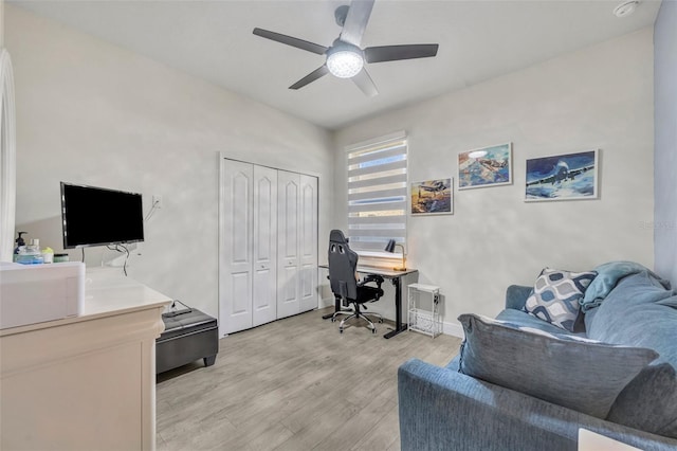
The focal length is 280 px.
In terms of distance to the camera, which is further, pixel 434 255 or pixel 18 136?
pixel 434 255

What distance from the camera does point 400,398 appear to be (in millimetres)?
1071

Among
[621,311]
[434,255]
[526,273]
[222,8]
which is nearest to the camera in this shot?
[621,311]

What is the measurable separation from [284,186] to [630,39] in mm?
3624

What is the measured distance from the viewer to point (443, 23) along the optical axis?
2154 mm

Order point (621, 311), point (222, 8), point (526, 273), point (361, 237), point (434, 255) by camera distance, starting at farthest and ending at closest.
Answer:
point (361, 237) → point (434, 255) → point (526, 273) → point (222, 8) → point (621, 311)

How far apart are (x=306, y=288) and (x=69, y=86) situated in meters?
3.25

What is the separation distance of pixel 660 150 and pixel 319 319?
3.61 meters

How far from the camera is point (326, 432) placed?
169 cm

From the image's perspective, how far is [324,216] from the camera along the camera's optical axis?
4.39 meters

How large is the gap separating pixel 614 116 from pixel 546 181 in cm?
67

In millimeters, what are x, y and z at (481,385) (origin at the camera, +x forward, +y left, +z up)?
(950, -491, -549)

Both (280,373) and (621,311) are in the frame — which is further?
(280,373)

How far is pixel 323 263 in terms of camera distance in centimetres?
434

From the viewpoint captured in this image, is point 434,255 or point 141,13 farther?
point 434,255

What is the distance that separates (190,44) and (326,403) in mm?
3141

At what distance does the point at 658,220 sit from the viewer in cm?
206

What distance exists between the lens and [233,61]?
2689 mm

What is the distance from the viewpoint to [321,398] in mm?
2020

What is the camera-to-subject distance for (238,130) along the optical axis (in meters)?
3.33

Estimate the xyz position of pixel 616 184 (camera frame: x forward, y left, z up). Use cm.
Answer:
(233, -233, 34)

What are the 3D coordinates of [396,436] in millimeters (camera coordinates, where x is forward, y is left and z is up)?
(1650, -343, -1255)

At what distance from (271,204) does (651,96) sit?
3.73 metres
